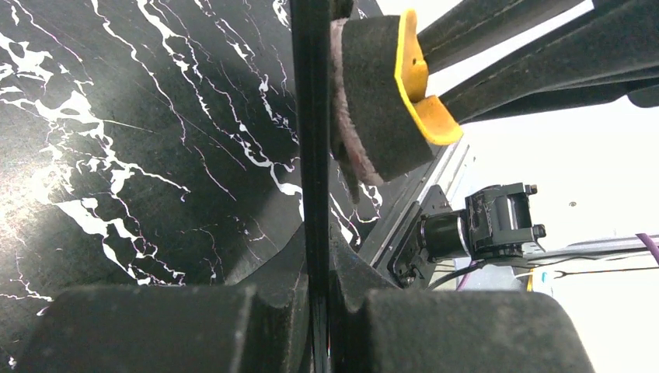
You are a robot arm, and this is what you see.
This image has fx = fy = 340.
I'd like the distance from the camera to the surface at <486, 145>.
About 66.1 centimeters.
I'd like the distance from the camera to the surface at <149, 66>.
About 25.3 centimeters.
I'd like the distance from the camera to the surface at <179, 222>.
About 24.1 centimeters.
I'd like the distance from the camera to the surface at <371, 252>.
About 38.8 centimeters.
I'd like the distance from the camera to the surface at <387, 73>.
About 6.1 centimeters.
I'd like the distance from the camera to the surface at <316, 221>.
About 7.2 centimeters.
